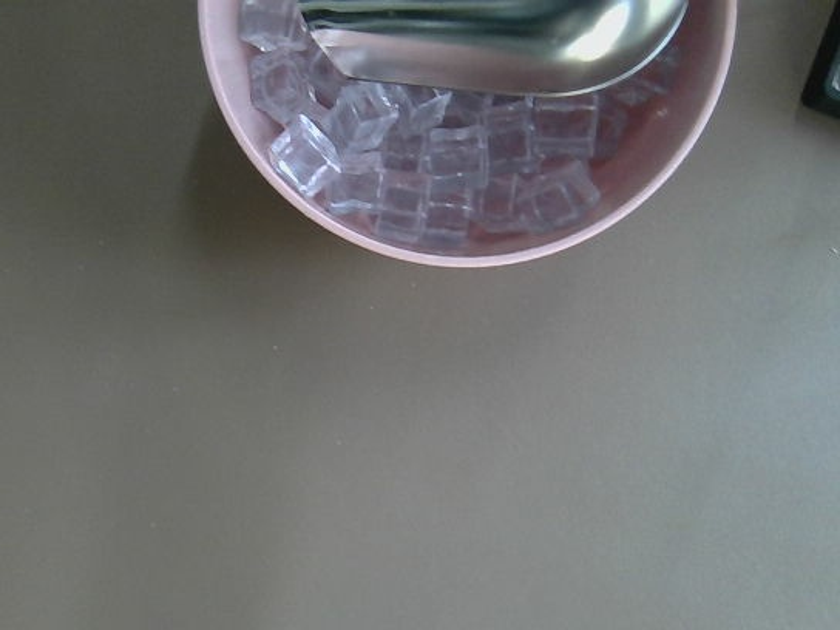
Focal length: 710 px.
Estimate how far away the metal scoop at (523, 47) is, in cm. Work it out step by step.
Actual size ≈ 13.1 cm
Opposite edges: (321, 47), (663, 47)
Size in pixels = 663 − 321 = 342 px
Depth = focal length × actual size / size in pixels = 710 × 13.1 / 342 = 27.2 cm
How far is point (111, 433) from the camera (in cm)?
35.9
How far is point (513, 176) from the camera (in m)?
0.301
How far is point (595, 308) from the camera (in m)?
0.359
